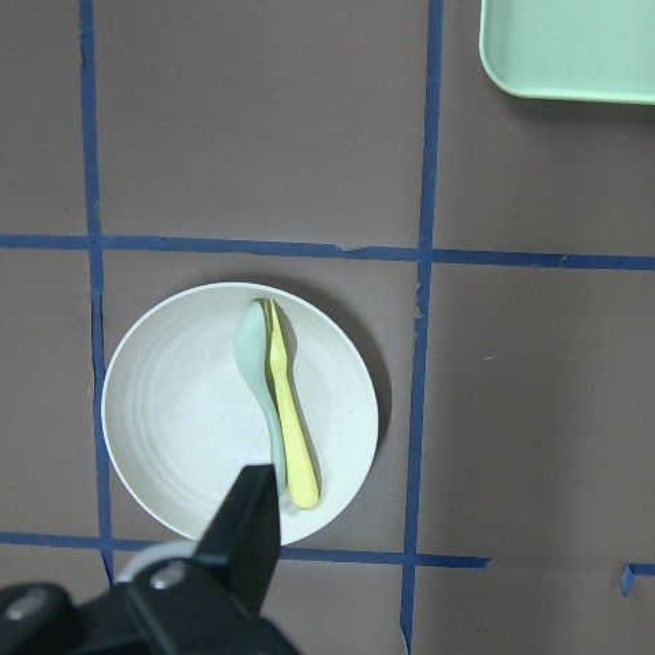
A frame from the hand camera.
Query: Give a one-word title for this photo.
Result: Tableware
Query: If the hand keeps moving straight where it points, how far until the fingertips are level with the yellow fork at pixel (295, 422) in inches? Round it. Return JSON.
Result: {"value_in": 12}
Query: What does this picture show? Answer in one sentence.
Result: A pale green spoon and a yellow fork lie in a round white dish on a surface marked with blue tape, with part of a black gripper in view.
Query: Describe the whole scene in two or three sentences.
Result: A gray-brown surface is divided into a grid by strips of blue tape, and a round white dish holding a light green spoon and a yellow fork sits in one of the squares. Part of a light green tray-like object with a rounded corner shows at the top right. A black gripper reaches in from the bottom left, partly covering a whitish object beneath it.
